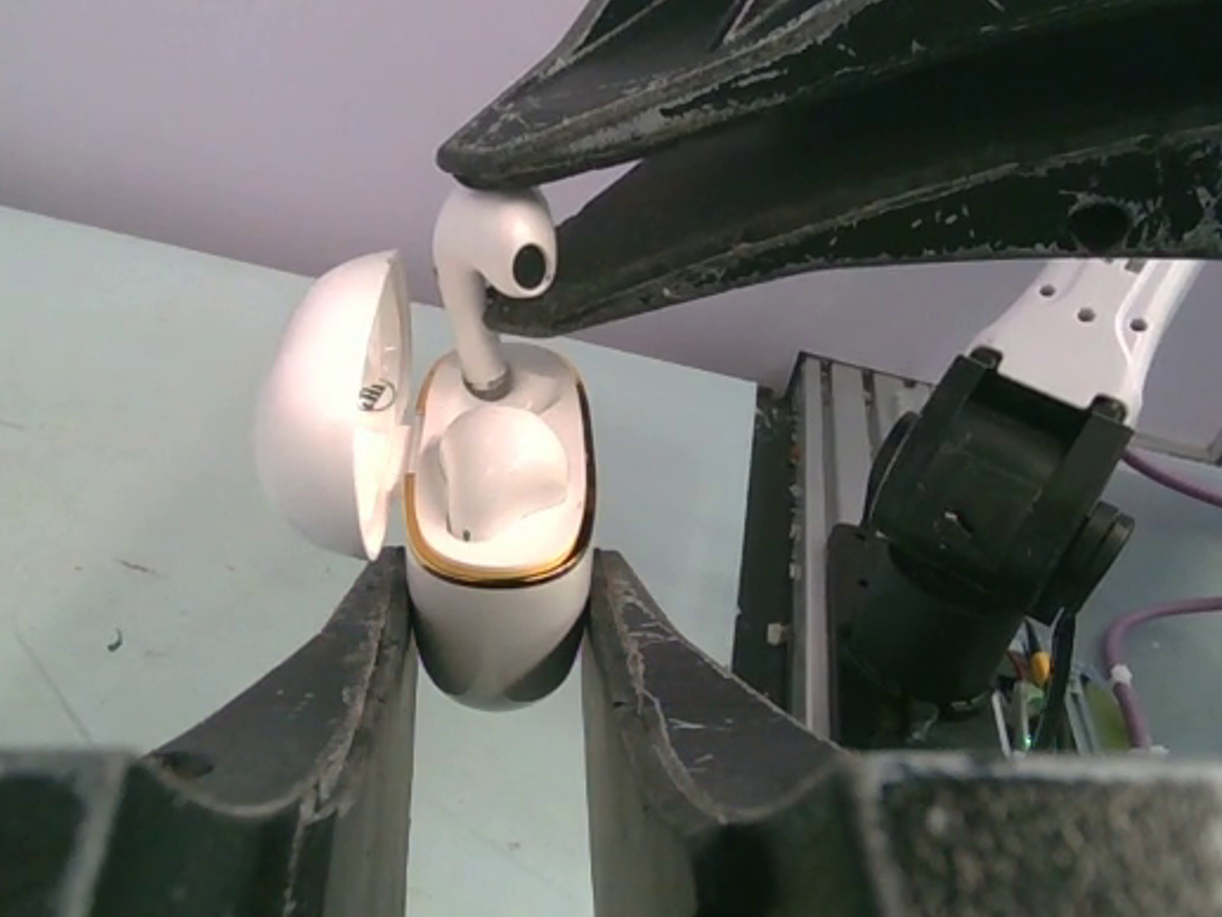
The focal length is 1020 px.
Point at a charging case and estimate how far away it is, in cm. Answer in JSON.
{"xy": [488, 462], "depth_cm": 11.3}
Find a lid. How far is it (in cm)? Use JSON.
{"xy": [334, 395], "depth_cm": 10.9}
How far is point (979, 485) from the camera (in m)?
0.36
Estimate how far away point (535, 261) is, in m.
0.13
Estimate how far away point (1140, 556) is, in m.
0.57
